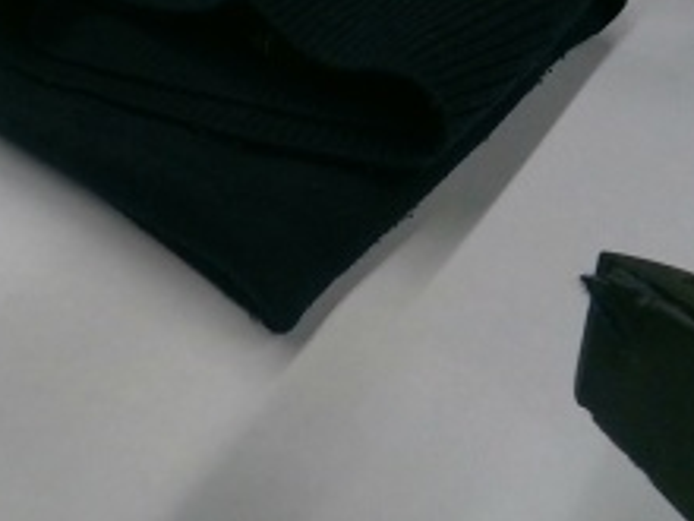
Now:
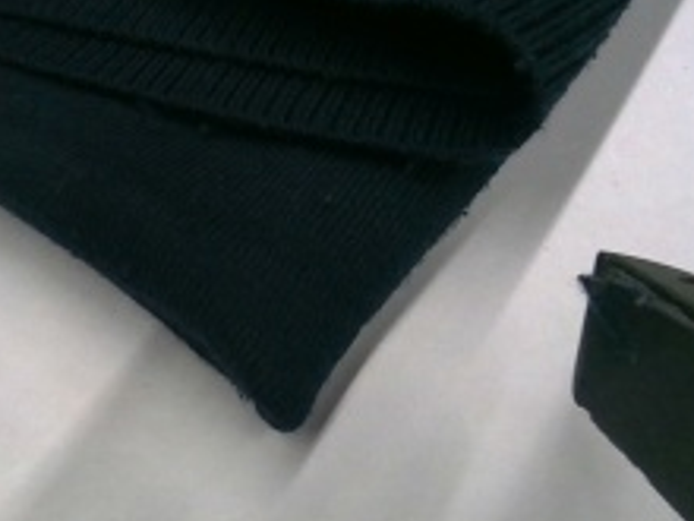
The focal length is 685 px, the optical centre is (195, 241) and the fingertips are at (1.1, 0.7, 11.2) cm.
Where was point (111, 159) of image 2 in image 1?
[172, 157]
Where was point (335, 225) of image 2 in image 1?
[322, 203]
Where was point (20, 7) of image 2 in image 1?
[114, 67]
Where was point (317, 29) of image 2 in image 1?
[313, 89]
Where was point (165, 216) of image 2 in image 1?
[206, 193]
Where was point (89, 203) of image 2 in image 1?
[156, 182]
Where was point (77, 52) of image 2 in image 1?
[154, 95]
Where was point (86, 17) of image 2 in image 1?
[160, 75]
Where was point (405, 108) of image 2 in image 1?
[369, 137]
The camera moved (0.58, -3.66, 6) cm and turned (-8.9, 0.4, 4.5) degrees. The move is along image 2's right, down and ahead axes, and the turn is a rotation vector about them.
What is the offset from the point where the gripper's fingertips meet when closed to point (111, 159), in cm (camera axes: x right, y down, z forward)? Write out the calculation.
Same point in image 1: (172, 157)
Lens distortion: small
Corrected for the turn = (172, 157) rotated by (8.9, -0.4, -4.5) degrees = (155, 48)
Parallax in y = 48 − 159 = -111 px
Pixels from centre = 48 − 241 = -193 px
Depth = (focal length × move down − pixels from centre × move ahead) / parallax = (685 × (-3.66) − (-193) × 6) / (-111) = (-2507.1 − (-1158)) / (-111) = -1349.1 / (-111) = 12.2 cm
Right of the camera = (x − centre x) × depth / focal length = (111 − 195) × 12.2 / 685 = -1.5 cm
Down from the camera = (y − centre y) × depth / focal length = (159 − 241) × 12.2 / 685 = -1.5 cm
From the fingertips = (right, down, depth) − fingertips = (-1.5, -1.5, 12.2) − (1.1, 0.7, 11.2) = (-2.6, -2.2, 1.0) cm
Would closing now pinch that exact spot? no
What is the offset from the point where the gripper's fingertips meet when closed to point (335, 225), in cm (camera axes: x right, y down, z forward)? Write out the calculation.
Same point in image 1: (322, 203)
Lens distortion: small
Corrected for the turn = (322, 203) rotated by (8.9, -0.4, -4.5) degrees = (312, 85)
Parallax in y = 85 − 225 = -140 px
Pixels from centre = 85 − 241 = -156 px
Depth = (focal length × move down − pixels from centre × move ahead) / parallax = (685 × (-3.66) − (-156) × 6) / (-140) = (-2507.1 − (-936)) / (-140) = -1571.1 / (-140) = 11.2 cm
Right of the camera = (x − centre x) × depth / focal length = (335 − 195) × 11.2 / 685 = 2.3 cm
Down from the camera = (y − centre y) × depth / focal length = (225 − 241) × 11.2 / 685 = -0.3 cm
From the fingertips = (right, down, depth) − fingertips = (2.3, -0.3, 11.2) − (1.1, 0.7, 11.2) = (1.2, -1.0, 0.0) cm
Would closing now pinch that exact spot? yes
